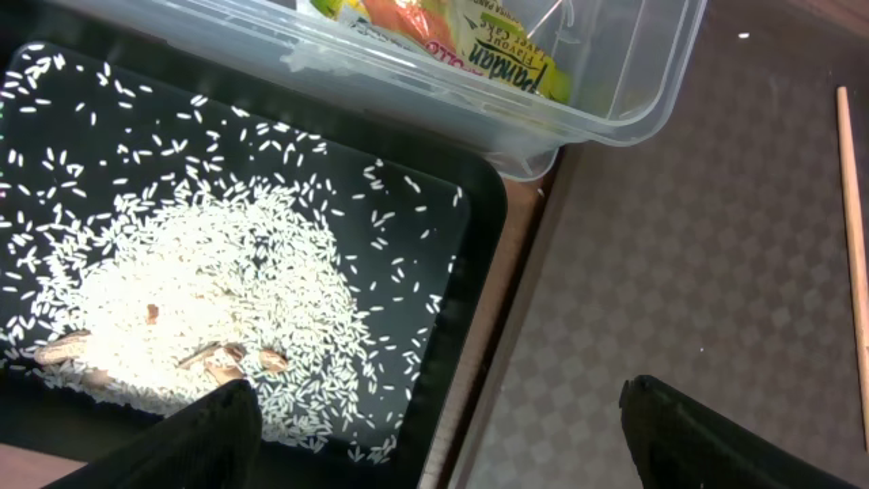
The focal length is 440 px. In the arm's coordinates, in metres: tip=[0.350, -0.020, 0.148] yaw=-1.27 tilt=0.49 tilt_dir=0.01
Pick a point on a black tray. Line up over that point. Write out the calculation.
Black tray: at (56, 423)
Going straight down, the gripper lands at: (394, 309)
Gap right in the picture ≈ -0.167 m
Gap up in the picture ≈ -0.054 m
Picture right, in the arm's axes = (cos(yaw), sin(yaw)) = (cos(-1.27), sin(-1.27)) = (0.296, -0.955)
Picture up, in the arm's axes = (-sin(yaw), cos(yaw)) = (0.955, 0.296)
Move = gap right × picture right + gap up × picture up = -0.167 × (0.296, -0.955) + (-0.054) × (0.955, 0.296) = (-0.101, 0.144) m
New position = tip + move = (0.350, -0.020) + (-0.101, 0.144) = (0.249, 0.124) m
Distance to move = √((-0.101)² + 0.144²) = 0.176 m
Already lined up (within 0.02 m)? 0.176 ≥ 0.02, so no
